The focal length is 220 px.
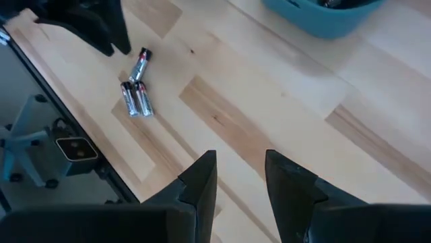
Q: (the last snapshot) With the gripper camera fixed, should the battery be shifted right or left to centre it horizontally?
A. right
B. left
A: A
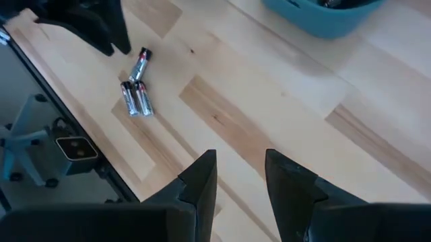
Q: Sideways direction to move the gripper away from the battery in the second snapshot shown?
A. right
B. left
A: A
